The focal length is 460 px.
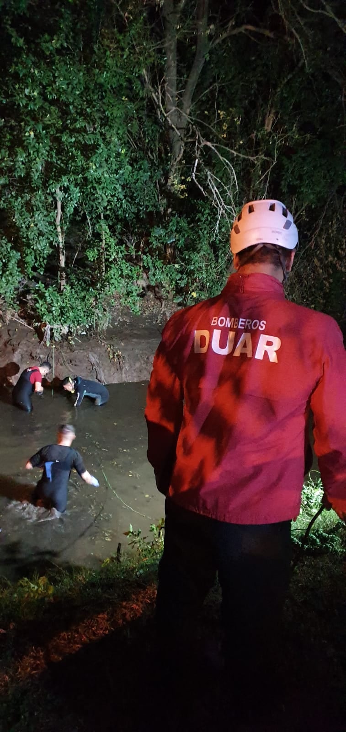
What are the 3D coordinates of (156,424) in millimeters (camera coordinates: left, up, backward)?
(76, -264, -2043)

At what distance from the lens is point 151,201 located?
33.9 feet

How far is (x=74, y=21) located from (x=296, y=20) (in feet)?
14.5

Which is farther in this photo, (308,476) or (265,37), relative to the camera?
(265,37)

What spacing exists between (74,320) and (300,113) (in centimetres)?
699

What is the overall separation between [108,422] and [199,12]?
820 centimetres

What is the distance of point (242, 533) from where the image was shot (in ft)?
5.70

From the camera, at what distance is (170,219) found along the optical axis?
1067 cm

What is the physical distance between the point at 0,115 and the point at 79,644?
8.08 metres

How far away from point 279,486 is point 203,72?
35.7 ft

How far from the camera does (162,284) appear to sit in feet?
37.7

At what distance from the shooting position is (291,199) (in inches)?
464

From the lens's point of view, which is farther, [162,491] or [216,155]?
[216,155]

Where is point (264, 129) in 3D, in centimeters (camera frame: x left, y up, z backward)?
(-210, 542, -1045)

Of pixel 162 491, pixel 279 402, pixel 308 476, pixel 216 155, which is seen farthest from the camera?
pixel 216 155

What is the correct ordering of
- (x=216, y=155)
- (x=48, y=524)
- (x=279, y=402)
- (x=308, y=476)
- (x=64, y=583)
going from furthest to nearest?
(x=216, y=155) > (x=308, y=476) > (x=48, y=524) > (x=64, y=583) > (x=279, y=402)

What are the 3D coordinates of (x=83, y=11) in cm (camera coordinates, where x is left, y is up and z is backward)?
(144, 573, -736)

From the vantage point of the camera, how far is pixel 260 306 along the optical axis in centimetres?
174

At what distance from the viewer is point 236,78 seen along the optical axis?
10.1 metres

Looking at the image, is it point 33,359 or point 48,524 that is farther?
point 33,359

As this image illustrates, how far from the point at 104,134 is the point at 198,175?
3.01 metres

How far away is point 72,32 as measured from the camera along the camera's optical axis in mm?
7371

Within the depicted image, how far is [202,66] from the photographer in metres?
9.62
